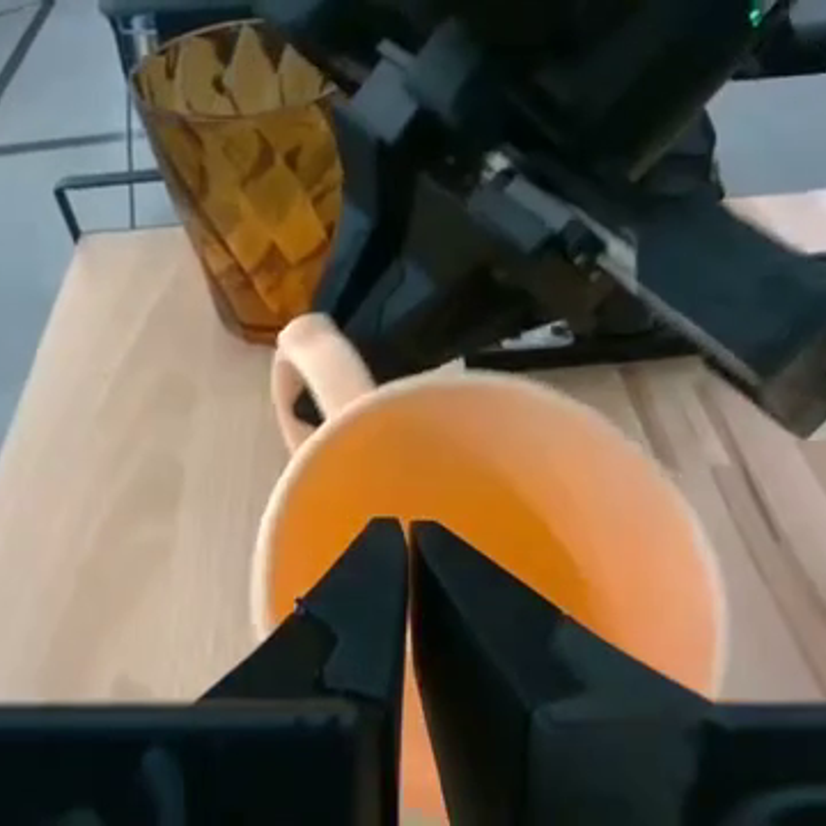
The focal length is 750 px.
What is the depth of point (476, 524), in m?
0.166
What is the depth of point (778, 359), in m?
0.116
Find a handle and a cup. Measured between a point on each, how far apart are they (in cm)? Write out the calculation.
Handle: at (317, 359), depth: about 16.8 cm
Cup: at (471, 448), depth: about 16.0 cm
Gap in the image plane: about 3.9 cm
Depth gap = 16.8 - 16.0 = 0.8 cm
Total distance = sqrt(gap in the image plane^2 + depth gap^2) = sqrt(3.9^2 + 0.8^2) = 4.0 cm
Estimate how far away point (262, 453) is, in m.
0.296
